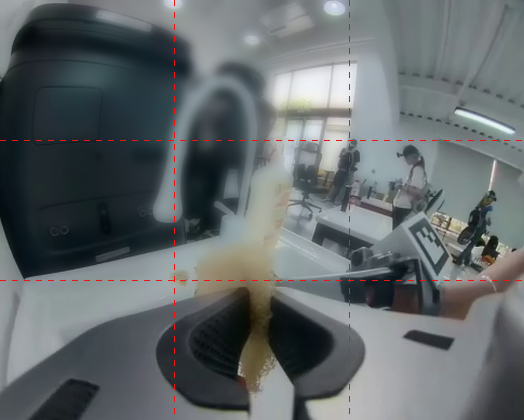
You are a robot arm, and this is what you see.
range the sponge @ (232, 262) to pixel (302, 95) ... 242.0 inches
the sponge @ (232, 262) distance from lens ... 3.8 inches
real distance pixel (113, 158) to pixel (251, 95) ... 24.2 inches
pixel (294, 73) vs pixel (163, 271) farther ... Pixel (294, 73)
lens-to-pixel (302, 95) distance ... 184.7 inches
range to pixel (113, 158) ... 11.5 inches
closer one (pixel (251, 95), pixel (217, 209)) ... Pixel (251, 95)
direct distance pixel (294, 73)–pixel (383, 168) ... 173.7 inches
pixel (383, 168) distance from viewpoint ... 130.0 inches
